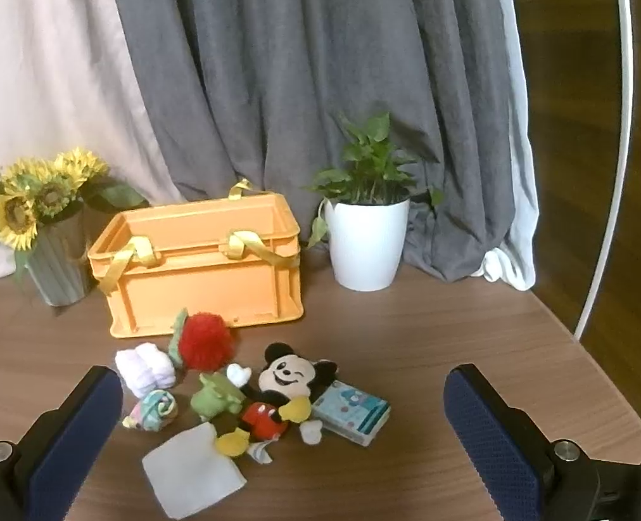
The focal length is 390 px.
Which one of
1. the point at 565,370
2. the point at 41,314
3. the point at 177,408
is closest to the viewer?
the point at 177,408

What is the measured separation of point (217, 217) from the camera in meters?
0.64

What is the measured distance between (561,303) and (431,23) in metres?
0.48

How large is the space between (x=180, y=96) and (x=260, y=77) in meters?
0.15

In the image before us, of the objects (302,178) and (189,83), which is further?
(302,178)

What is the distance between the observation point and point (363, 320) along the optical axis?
57.4 centimetres

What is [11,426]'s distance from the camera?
13.58 inches

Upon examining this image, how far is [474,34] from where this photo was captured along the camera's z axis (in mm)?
488

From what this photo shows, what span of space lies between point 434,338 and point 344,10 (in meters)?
0.54

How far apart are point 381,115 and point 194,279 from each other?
1.285ft

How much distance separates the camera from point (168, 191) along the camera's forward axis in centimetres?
73.1

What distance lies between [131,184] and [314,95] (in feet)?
1.24

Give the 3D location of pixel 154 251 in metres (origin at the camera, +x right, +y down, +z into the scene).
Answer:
(-0.210, -0.010, 0.466)

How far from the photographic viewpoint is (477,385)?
93mm

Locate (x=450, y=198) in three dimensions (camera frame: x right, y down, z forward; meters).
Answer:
(0.225, -0.105, 0.646)

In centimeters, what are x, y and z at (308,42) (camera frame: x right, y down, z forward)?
(-1.3, -37.5, 60.4)

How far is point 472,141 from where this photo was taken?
0.54m

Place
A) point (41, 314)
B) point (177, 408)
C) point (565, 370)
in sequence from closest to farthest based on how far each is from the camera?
point (177, 408)
point (565, 370)
point (41, 314)

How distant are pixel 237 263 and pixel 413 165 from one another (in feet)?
1.19

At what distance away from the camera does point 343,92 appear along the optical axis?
2.142 feet

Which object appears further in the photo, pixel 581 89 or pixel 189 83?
pixel 189 83

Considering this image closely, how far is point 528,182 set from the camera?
1.914ft

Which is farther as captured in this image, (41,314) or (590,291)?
(41,314)
